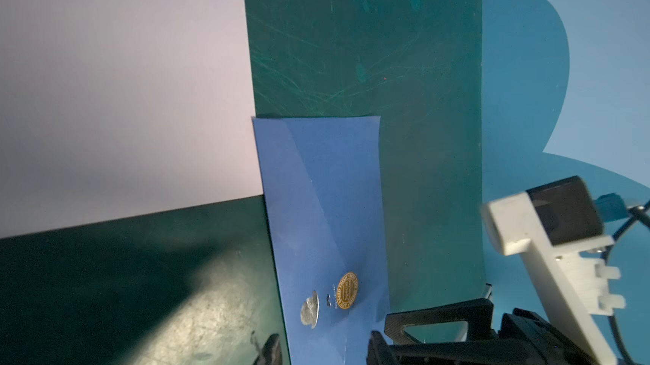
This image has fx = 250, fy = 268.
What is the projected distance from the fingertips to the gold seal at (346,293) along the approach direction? about 0.071 m
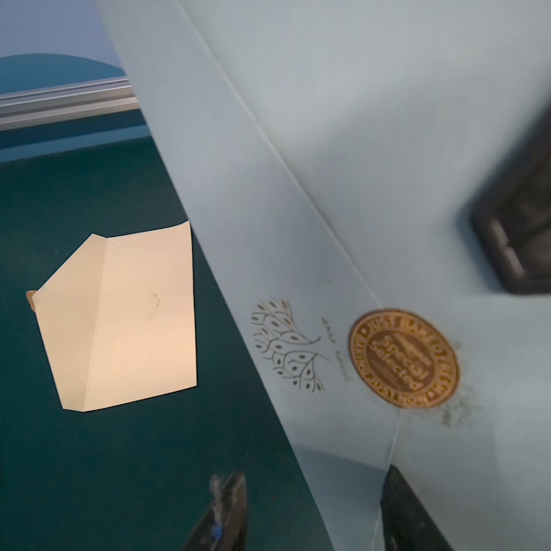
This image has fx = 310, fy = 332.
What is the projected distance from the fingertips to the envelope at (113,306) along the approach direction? about 0.249 m
